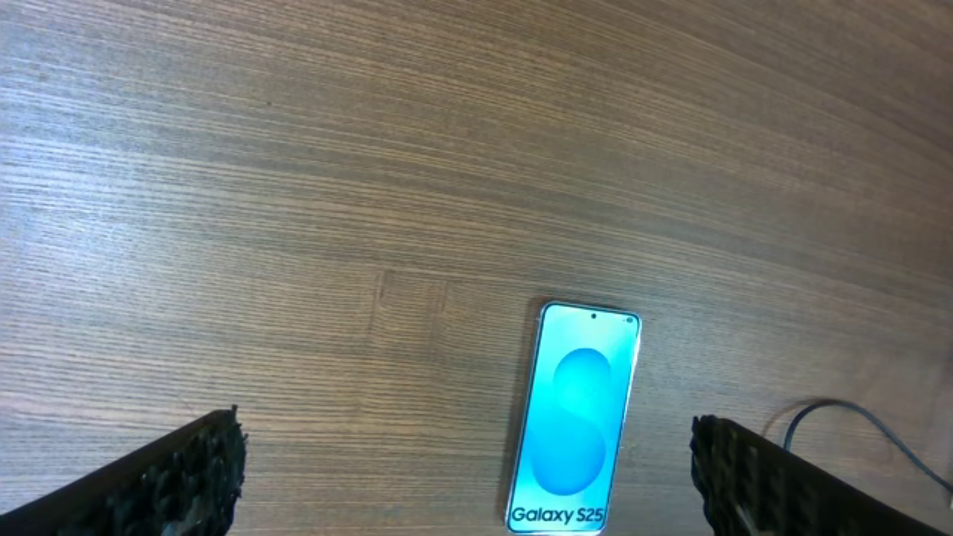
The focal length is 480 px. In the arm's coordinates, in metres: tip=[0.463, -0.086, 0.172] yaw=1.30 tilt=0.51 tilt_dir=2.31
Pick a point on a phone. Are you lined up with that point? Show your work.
Phone: at (587, 337)
Spot straight below the gripper: (383, 317)
Error right in the picture ~ 0.125 m
Error up in the picture ~ -0.014 m
Picture right, in the arm's axes = (cos(yaw), sin(yaw)) = (cos(1.30), sin(1.30)) = (0.267, 0.964)
Picture up, in the arm's axes = (-sin(yaw), cos(yaw)) = (-0.964, 0.267)
Move = error right * picture right + error up * picture up = 0.125 * (0.267, 0.964) + (-0.014) * (-0.964, 0.267) = (0.047, 0.117) m
Target = tip + move = (0.463, -0.086) + (0.047, 0.117) = (0.510, 0.031) m
Length of the move = sqrt(0.047**2 + 0.117**2) = 0.126 m
Lined up (within 0.02 m)? 0.126 >= 0.02, so no
